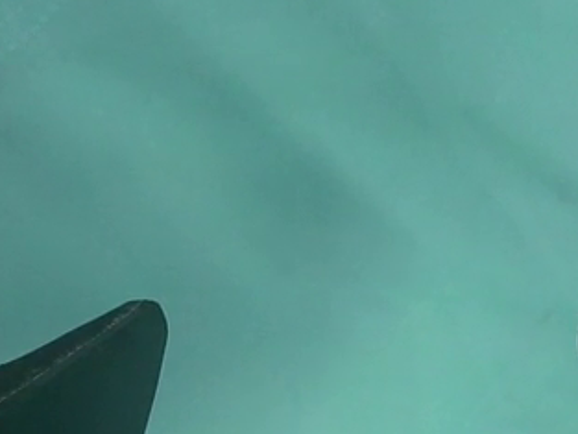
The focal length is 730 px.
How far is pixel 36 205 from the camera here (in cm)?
20.1

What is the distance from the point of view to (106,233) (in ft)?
0.67

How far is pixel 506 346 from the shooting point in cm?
23.2

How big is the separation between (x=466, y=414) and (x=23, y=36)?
0.17 metres

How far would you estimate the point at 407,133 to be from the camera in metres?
0.21

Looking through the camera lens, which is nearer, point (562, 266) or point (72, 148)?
point (72, 148)

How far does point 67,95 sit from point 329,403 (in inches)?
4.62

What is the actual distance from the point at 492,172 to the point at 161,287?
105 millimetres

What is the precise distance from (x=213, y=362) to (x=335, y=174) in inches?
2.59

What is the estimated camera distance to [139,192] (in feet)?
0.67

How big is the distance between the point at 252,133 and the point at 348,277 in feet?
0.17

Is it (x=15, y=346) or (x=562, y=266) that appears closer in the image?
(x=15, y=346)

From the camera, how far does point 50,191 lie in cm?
20.1

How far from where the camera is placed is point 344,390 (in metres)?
0.23

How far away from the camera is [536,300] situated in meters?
0.23

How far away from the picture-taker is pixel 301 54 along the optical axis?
0.677ft

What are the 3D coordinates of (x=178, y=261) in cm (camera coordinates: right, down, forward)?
(-3.1, 1.3, 21.0)

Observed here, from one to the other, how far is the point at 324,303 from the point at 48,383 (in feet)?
0.41

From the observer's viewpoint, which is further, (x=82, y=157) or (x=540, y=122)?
(x=540, y=122)

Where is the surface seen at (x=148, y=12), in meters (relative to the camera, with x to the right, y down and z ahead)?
(-0.037, -0.054, 0.198)

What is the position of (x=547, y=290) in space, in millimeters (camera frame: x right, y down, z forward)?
(85, 24, 231)
